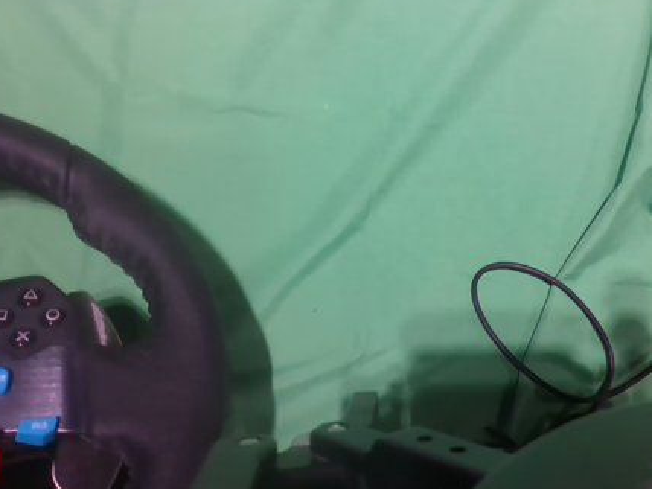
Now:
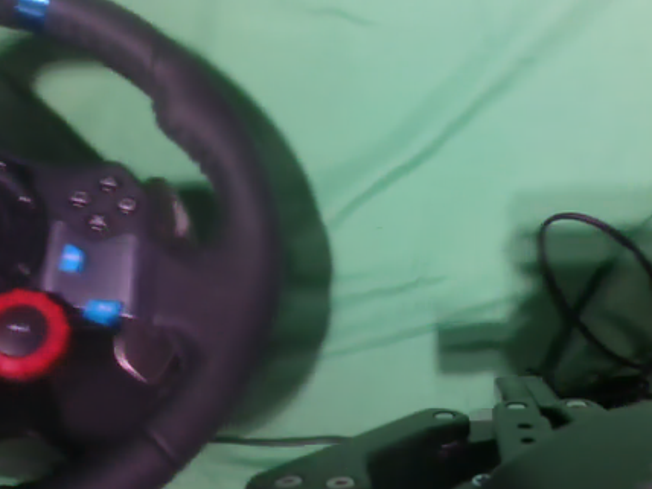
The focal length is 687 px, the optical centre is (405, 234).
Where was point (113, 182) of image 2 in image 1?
[35, 295]
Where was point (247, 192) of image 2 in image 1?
[179, 284]
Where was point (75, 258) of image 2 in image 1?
[0, 379]
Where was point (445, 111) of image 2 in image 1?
[361, 186]
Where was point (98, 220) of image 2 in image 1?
[22, 335]
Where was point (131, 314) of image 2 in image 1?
[68, 428]
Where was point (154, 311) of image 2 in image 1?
[94, 421]
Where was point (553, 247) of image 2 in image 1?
[486, 301]
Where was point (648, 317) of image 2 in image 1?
[587, 351]
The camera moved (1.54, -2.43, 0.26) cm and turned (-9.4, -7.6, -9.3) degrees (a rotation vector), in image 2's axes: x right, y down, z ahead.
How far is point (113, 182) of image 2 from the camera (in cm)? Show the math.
In image 1: (35, 295)
Lens distortion: small
With the camera's turn undone = (35, 295) rotated by (9.4, 7.6, 9.3) degrees = (148, 132)
Parallax in y = 132 - 182 = -50 px
Pixels from centre = 132 - 234 = -102 px
Depth = (focal length * move down - pixels from centre * move ahead) / parallax = (687 * (-2.43) - (-102) * 0.26) / (-50) = (-1669.41 - (-26.52)) / (-50) = -1642.89 / (-50) = 32.9 cm
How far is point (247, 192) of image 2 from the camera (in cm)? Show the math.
In image 1: (179, 284)
Lens distortion: small
With the camera's turn undone = (179, 284) rotated by (9.4, 7.6, 9.3) degrees = (279, 143)
Parallax in y = 143 - 192 = -49 px
Pixels from centre = 143 - 234 = -91 px
Depth = (focal length * move down - pixels from centre * move ahead) / parallax = (687 * (-2.43) - (-91) * 0.26) / (-49) = (-1669.41 - (-23.66)) / (-49) = -1645.75 / (-49) = 33.6 cm
